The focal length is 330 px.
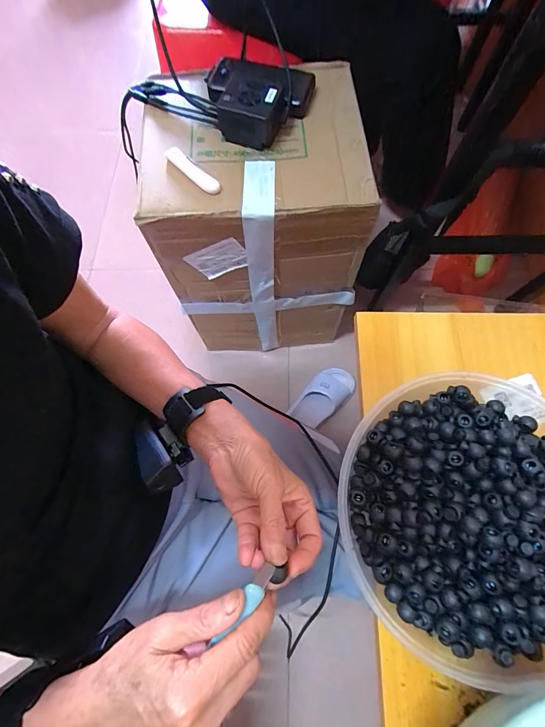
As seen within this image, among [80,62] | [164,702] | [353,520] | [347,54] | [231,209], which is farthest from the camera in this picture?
[80,62]

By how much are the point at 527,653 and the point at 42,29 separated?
207.9 centimetres

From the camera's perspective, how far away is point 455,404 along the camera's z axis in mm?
308

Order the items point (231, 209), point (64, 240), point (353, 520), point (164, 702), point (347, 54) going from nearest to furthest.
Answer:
point (164, 702)
point (64, 240)
point (353, 520)
point (231, 209)
point (347, 54)

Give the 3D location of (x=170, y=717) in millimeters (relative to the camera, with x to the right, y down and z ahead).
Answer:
(-57, 196, 184)

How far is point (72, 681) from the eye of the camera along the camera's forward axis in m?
0.213

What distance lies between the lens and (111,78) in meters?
1.232

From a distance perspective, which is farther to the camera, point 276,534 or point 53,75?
point 53,75

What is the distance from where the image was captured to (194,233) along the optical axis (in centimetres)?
47.2

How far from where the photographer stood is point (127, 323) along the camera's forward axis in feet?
1.126

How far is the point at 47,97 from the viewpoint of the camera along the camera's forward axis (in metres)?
1.335

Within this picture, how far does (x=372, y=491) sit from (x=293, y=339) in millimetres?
599

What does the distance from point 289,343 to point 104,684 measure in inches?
28.87

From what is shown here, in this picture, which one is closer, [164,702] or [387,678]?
[164,702]

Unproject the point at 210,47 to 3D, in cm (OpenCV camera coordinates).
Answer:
(-11.3, -57.4, 60.2)

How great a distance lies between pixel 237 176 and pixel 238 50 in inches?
11.22

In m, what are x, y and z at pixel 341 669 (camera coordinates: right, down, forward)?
(0.137, 0.609, 0.660)

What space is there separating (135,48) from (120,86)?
13.5 cm

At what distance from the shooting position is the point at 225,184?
454mm

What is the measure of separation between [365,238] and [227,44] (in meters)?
0.421

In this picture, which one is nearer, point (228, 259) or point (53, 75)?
point (228, 259)

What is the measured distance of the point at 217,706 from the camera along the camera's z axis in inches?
7.66

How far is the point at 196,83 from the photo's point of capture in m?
0.505
